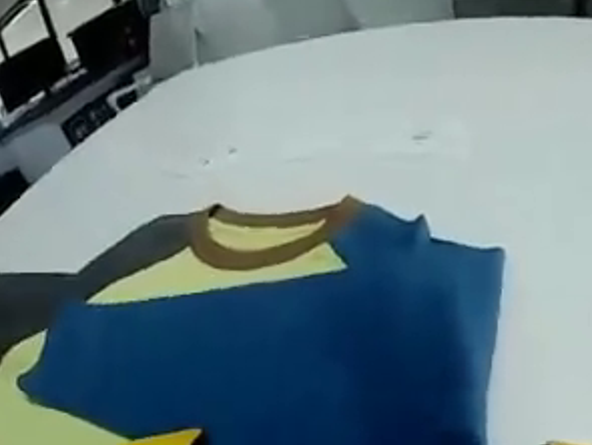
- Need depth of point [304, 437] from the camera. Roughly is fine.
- About 7 in.
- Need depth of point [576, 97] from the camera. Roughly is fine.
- About 14 in.
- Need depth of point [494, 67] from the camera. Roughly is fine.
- About 19 in.
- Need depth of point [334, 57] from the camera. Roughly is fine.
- About 28 in.
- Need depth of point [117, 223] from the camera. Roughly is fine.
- About 16 in.
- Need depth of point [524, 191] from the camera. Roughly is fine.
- About 10 in.
